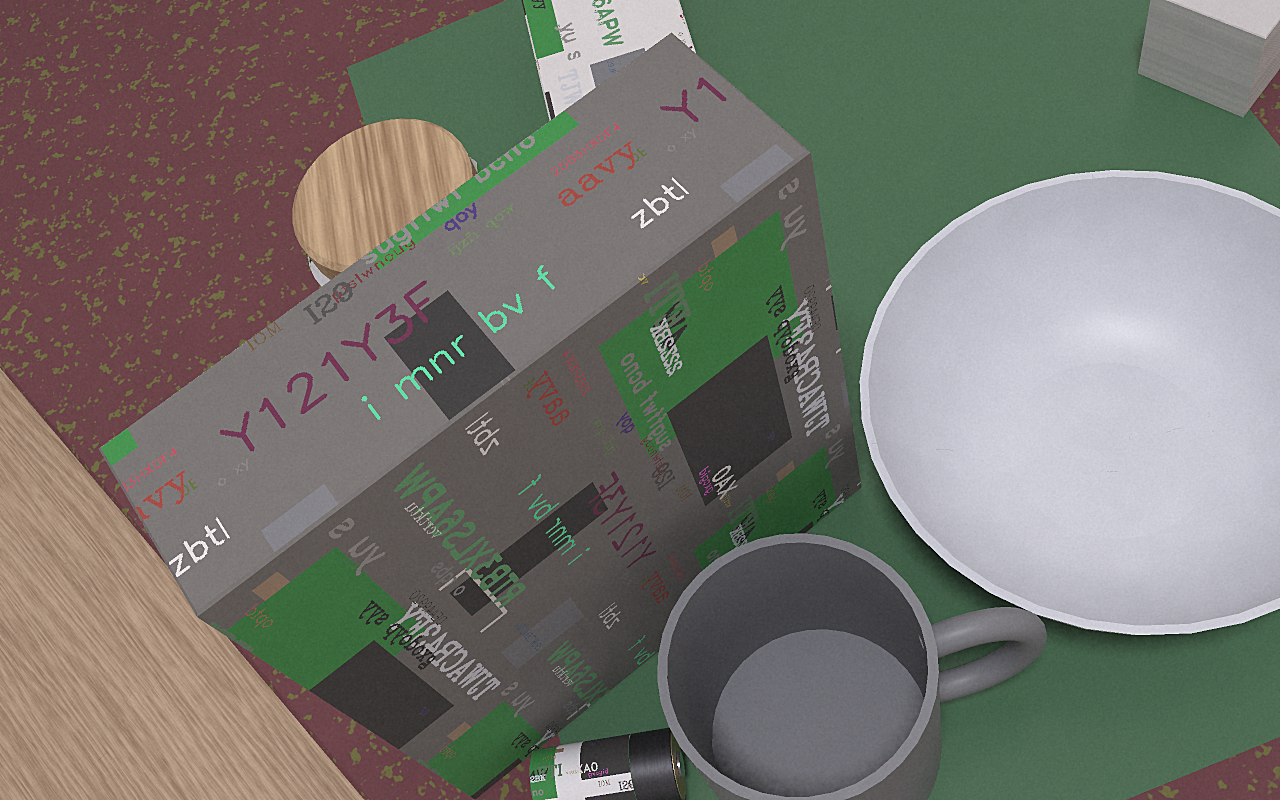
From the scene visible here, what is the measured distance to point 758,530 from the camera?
0.48 m

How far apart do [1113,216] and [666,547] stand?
213 millimetres

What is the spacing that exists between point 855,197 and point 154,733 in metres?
1.28

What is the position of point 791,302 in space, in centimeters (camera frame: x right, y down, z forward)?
(4.3, -2.8, 37.8)

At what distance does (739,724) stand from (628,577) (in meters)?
0.08

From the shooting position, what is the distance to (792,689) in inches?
18.71

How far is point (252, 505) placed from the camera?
317mm

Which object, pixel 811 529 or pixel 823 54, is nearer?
pixel 811 529

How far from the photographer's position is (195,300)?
0.62 meters

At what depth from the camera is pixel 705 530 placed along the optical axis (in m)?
0.45

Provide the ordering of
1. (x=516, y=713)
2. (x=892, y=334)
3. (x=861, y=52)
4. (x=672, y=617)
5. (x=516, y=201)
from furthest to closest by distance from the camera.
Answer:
(x=861, y=52) → (x=892, y=334) → (x=516, y=713) → (x=672, y=617) → (x=516, y=201)

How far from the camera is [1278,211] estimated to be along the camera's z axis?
1.530 feet

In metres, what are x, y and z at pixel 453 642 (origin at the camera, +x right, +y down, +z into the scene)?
(-0.055, 0.071, 0.392)

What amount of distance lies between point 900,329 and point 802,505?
0.07 m

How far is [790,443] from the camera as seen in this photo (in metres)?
0.44

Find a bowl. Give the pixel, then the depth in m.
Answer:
[1091, 400], 0.503 m

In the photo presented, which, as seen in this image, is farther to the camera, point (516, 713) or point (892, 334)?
point (892, 334)

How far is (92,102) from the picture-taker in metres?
0.70

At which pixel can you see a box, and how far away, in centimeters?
[518,425], 33.5 centimeters
